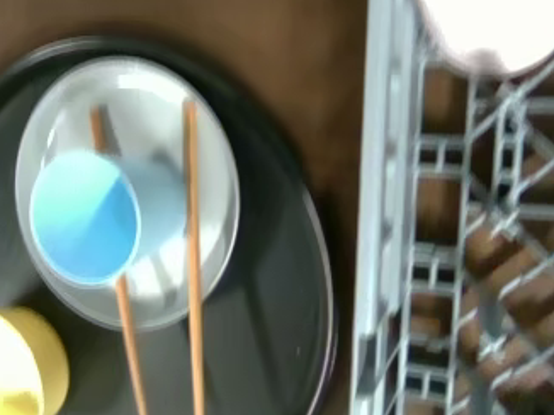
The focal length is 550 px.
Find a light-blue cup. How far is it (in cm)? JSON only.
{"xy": [106, 201], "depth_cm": 32.4}
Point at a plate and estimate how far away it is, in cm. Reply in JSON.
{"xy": [130, 84], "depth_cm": 38.7}
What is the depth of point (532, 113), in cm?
29.1
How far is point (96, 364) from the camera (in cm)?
44.0
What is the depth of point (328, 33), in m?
0.342
